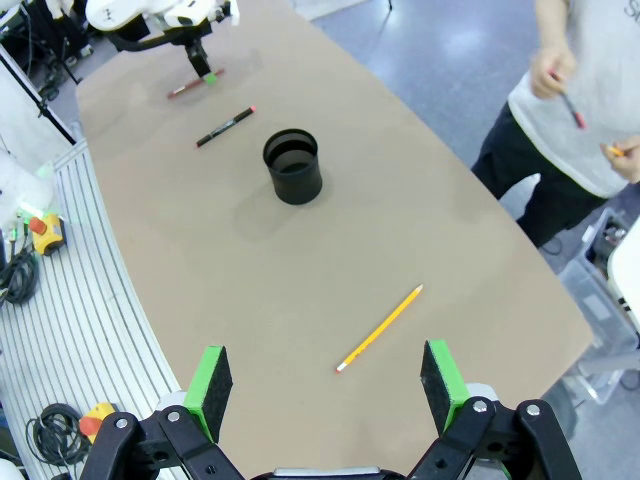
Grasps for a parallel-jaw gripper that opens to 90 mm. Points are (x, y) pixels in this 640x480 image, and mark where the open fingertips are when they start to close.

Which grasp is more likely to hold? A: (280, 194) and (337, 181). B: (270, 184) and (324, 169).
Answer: B

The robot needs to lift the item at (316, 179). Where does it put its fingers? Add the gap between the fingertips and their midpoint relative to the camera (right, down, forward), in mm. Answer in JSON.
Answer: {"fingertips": [[269, 186], [325, 172]], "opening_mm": 87, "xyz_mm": [-34, -106, 540]}

